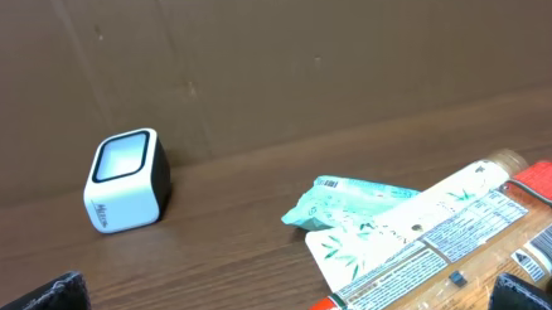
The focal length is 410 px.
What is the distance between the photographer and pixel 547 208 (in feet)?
0.961

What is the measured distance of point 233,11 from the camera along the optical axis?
0.562 m

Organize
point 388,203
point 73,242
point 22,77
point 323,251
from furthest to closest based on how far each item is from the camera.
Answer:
point 22,77 > point 73,242 > point 388,203 > point 323,251

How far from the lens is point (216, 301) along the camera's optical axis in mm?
368

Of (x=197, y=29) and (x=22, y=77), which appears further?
(x=22, y=77)

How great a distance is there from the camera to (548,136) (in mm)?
456

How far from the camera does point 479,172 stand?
348 mm

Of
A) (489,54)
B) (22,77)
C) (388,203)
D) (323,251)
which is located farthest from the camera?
(22,77)

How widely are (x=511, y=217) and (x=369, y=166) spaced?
8.69 inches

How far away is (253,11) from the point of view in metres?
0.560

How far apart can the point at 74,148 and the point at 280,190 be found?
1.202 feet

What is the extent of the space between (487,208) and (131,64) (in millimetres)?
505

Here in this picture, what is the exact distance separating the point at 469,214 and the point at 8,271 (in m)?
0.528

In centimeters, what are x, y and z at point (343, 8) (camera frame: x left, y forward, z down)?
(-9.3, 55.3, -20.2)

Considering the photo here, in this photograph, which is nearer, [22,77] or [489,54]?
[489,54]

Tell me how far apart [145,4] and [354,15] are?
0.949 feet

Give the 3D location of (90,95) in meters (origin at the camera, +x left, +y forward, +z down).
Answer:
(0.282, 0.624, -0.091)

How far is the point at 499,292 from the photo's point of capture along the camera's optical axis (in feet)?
0.297

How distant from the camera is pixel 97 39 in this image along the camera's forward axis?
587 mm

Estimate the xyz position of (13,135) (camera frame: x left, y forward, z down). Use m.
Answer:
(0.419, 0.660, -0.032)

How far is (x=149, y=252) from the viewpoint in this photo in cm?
46.7

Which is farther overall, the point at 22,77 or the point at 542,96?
the point at 22,77
